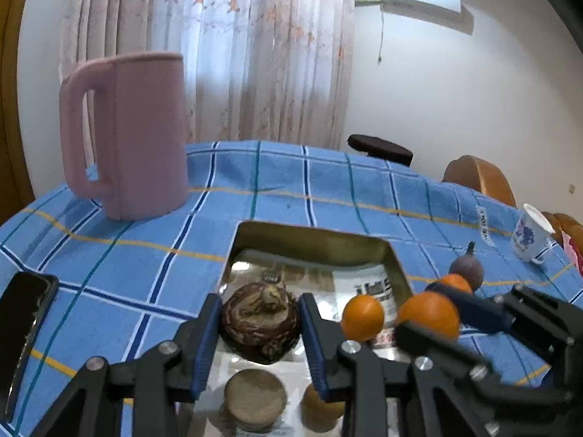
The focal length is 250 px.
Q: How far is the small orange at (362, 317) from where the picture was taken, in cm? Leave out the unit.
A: 14.0
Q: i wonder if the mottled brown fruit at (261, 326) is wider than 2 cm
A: yep
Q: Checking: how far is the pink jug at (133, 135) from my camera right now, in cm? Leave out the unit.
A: 24.4
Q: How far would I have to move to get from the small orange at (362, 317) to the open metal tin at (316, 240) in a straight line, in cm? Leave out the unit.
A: 10.6
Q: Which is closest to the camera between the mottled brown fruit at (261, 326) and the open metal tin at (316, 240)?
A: mottled brown fruit
